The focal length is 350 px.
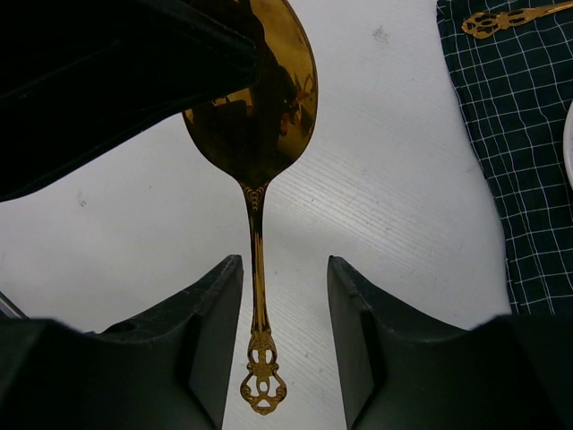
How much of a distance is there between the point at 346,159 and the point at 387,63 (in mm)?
99

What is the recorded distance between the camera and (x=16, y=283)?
393 mm

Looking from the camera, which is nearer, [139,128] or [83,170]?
[139,128]

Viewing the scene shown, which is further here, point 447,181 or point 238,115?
point 447,181

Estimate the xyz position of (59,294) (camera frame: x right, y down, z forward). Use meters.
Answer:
(-0.243, 0.087, 0.378)

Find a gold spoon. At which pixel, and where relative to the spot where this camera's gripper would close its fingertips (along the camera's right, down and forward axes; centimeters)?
[260,116], offset (-0.7, -5.1, -3.8)

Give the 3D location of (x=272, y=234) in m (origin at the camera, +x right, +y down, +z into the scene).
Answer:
(-0.010, 0.019, 0.331)

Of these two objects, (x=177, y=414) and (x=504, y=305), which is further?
(x=504, y=305)

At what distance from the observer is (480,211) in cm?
29.2

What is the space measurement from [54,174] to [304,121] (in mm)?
73

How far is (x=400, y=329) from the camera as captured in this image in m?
0.071

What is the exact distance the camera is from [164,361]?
6.0cm

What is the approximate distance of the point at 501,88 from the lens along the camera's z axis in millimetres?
298

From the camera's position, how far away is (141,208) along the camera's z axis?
369 millimetres

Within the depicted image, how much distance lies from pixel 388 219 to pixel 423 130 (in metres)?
0.086

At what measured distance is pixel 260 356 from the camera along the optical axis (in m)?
0.174

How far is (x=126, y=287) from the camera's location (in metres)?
0.360

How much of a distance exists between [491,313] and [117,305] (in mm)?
346
